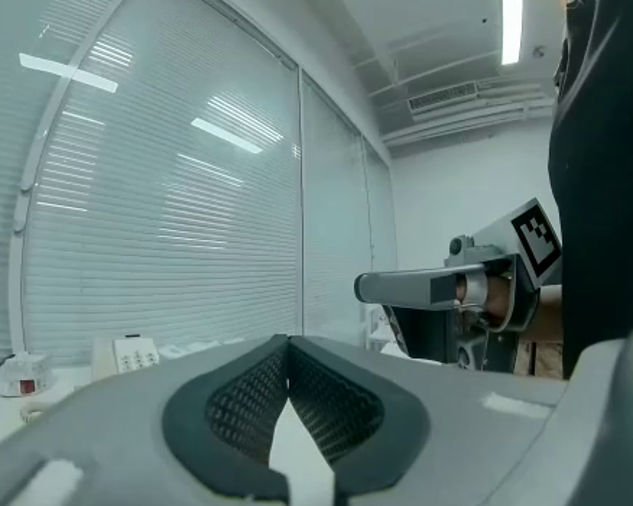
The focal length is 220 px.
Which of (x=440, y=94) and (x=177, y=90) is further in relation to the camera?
(x=440, y=94)

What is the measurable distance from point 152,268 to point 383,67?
9.827ft

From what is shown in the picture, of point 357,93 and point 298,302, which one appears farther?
point 357,93

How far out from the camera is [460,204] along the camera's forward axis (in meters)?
2.59

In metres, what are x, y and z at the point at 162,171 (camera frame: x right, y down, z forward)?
(-0.472, -0.251, 0.543)

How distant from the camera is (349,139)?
1.79 metres

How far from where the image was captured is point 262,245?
904mm

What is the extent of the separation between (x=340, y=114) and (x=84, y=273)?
2002 millimetres

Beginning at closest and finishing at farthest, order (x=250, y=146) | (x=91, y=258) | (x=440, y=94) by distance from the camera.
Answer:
(x=91, y=258) < (x=250, y=146) < (x=440, y=94)

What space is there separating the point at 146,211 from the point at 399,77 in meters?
3.05

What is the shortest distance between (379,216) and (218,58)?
2.01 metres

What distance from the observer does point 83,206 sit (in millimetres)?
356

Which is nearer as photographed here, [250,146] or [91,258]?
[91,258]

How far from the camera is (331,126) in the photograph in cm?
152.9

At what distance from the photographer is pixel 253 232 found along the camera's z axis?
2.832ft

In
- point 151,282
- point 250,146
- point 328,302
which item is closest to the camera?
point 151,282

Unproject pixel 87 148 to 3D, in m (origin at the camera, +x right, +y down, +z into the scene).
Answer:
(-0.592, -0.268, 0.344)

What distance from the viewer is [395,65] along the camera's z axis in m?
2.02

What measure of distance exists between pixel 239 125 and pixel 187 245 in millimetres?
565

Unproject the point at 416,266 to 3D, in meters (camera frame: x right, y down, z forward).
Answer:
(1.315, 0.190, 2.804)

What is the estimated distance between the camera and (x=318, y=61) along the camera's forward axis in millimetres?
1413

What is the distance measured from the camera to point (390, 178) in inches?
117.58

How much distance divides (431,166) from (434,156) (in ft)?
0.53
